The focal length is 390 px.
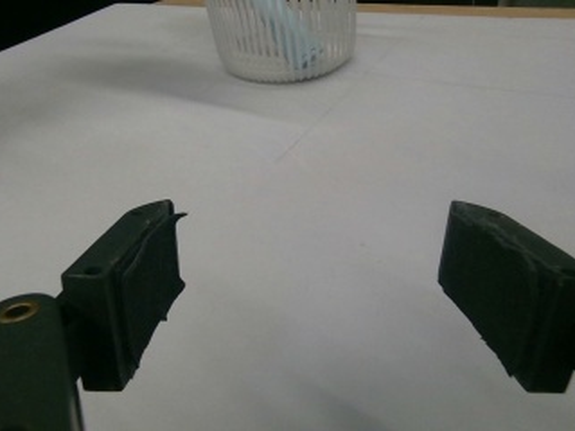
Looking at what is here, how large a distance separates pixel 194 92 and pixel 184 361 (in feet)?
0.82

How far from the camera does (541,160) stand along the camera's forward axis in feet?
0.69

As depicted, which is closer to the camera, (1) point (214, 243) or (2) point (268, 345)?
(2) point (268, 345)

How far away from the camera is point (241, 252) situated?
0.627ft

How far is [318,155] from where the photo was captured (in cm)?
24.3

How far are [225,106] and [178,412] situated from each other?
9.16 inches

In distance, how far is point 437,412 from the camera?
0.13 m

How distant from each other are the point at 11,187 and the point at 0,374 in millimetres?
261

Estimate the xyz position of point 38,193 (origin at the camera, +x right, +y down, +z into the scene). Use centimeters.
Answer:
(-16.5, -1.5, 25.2)

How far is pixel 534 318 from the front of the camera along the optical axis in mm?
74

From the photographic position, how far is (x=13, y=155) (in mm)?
294

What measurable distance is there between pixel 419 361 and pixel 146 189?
0.595 feet

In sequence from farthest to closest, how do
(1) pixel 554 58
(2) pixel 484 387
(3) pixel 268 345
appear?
1. (1) pixel 554 58
2. (3) pixel 268 345
3. (2) pixel 484 387

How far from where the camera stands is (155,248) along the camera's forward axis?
0.271ft

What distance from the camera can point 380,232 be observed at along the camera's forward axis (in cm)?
18.8

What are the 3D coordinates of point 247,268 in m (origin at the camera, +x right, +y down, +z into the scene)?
(-0.019, 0.025, 0.183)

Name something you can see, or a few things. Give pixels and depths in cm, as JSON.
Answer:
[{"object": "basket", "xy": [283, 42], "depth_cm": 29.7}]

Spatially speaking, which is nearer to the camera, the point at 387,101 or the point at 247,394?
the point at 247,394
